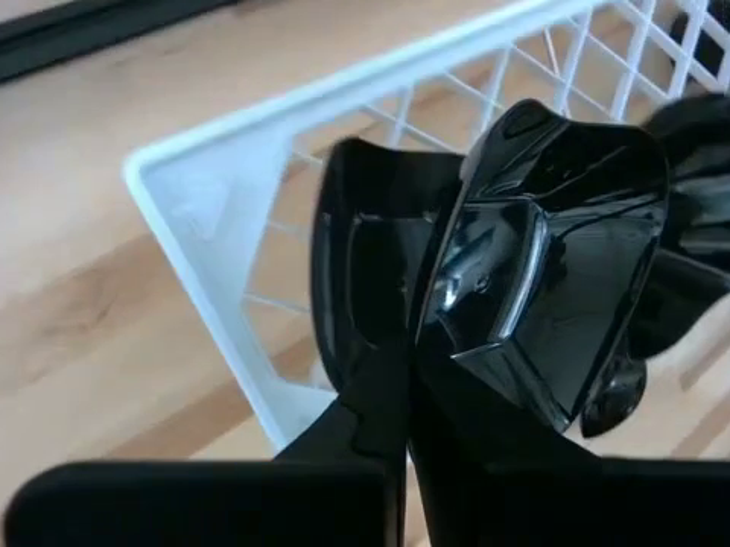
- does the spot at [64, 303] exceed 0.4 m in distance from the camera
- No.
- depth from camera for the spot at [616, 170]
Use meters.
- Its depth is about 0.132 m.
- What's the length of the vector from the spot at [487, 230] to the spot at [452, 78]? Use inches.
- Roughly 3.7 in.
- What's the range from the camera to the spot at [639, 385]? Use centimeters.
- I'd estimate 45.1 cm.
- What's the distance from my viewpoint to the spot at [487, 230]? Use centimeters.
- Approximately 12.6 cm.
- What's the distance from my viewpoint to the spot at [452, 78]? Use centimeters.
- 19.4 cm, roughly.
